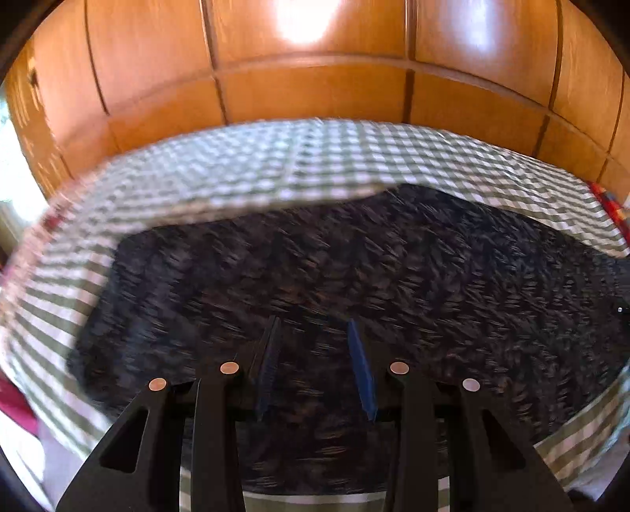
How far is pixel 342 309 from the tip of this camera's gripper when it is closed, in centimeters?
3.1

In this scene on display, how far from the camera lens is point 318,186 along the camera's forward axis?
0.885 ft

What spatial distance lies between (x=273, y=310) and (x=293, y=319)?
1.5 cm

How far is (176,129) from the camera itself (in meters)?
0.472

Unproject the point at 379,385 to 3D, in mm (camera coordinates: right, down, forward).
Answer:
(21, 40, 71)

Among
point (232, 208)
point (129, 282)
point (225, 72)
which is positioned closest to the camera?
point (129, 282)

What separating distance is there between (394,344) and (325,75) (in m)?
0.490

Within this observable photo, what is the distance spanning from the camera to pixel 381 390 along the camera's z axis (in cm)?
7.0

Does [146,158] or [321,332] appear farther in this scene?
[146,158]

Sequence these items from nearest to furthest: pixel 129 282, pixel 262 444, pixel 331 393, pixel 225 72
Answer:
pixel 262 444 < pixel 331 393 < pixel 129 282 < pixel 225 72

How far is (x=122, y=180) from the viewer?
1.162 ft

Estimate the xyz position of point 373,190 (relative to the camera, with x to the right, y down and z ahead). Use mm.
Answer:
(64, -82, 257)

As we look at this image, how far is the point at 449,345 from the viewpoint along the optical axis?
13.6cm

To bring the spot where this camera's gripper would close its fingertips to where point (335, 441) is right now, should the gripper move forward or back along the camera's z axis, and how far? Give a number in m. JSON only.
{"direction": "back", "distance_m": 0.031}

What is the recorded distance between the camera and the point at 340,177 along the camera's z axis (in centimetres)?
27.9

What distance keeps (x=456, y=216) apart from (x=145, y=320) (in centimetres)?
28.4

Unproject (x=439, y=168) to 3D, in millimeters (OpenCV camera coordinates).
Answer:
(175, -136, 293)

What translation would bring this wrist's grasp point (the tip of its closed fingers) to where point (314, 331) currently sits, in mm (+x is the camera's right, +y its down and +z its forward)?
(-1, 6, 15)

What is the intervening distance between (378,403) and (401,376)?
13 mm

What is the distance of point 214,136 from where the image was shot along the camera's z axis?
0.409 m

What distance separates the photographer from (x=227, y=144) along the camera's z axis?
0.379 metres

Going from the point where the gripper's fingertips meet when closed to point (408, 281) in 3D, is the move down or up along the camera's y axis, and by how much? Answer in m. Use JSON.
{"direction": "up", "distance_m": 0.023}

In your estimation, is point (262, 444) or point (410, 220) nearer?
point (262, 444)

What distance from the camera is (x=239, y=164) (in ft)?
1.077

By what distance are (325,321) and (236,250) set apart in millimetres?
94

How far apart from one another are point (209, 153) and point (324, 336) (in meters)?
0.380

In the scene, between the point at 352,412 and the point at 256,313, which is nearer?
the point at 352,412
